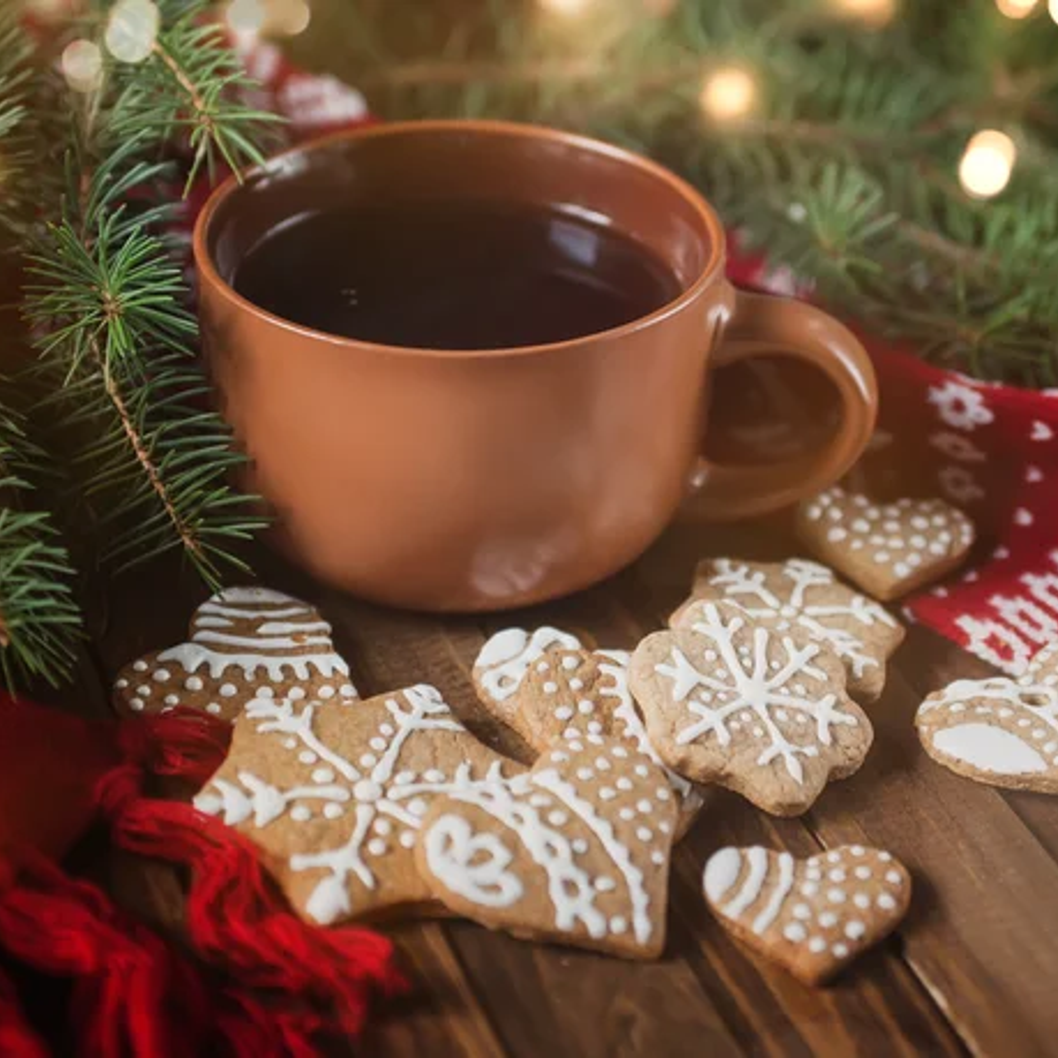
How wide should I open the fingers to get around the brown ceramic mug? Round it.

13 centimeters

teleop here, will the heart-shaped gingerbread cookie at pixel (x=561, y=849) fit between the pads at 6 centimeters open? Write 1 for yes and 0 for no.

1

